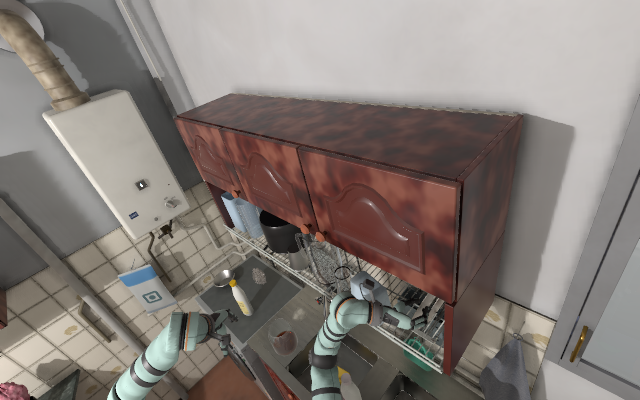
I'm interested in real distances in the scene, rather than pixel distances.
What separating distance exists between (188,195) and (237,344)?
99.4 cm

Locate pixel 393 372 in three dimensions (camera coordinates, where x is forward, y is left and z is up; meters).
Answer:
(1.444, -0.345, -0.810)

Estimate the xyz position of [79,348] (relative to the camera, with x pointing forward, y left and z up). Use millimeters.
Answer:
(1839, 1439, -888)

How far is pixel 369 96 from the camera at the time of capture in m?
0.900

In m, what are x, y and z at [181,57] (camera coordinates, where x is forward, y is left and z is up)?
(1.617, 0.729, 0.750)

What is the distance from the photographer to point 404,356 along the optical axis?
1492mm

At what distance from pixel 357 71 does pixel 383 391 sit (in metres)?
1.343

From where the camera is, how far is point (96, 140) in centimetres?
143.5

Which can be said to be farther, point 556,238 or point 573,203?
point 556,238

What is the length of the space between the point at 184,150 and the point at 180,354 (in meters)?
1.559

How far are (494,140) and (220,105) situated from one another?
1045 millimetres

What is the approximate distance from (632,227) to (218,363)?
2.866 meters

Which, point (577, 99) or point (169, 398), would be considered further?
point (169, 398)

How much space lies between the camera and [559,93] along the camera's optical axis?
23.04 inches

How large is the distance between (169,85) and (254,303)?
4.604 ft

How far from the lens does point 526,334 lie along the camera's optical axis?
0.954 metres

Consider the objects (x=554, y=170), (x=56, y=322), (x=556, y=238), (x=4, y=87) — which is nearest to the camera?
(x=554, y=170)

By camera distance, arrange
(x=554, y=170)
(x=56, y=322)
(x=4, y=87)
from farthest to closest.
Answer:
(x=56, y=322)
(x=4, y=87)
(x=554, y=170)

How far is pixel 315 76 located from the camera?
1010 millimetres

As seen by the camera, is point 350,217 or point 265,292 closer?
point 350,217

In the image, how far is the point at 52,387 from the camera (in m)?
1.790

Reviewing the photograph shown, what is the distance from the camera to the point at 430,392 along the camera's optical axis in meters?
1.344

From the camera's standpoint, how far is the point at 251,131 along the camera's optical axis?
2.992 ft
